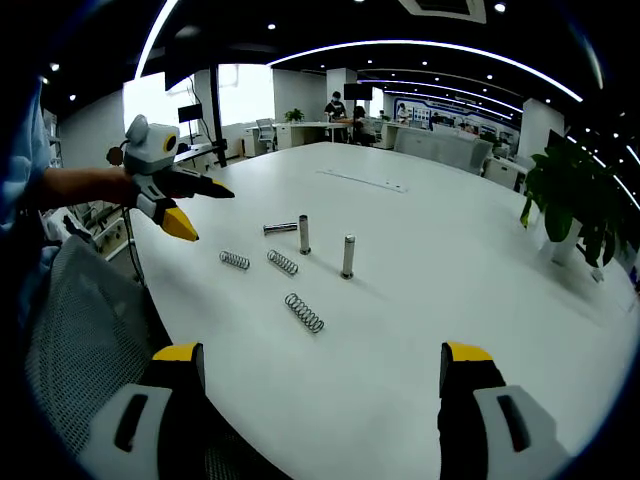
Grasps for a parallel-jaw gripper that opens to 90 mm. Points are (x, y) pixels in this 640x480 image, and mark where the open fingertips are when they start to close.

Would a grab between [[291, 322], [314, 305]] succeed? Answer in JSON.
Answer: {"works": true}

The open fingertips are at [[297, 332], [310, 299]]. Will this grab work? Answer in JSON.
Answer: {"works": false, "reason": "slips"}

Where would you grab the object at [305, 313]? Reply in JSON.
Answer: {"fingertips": [[289, 321], [316, 304]]}

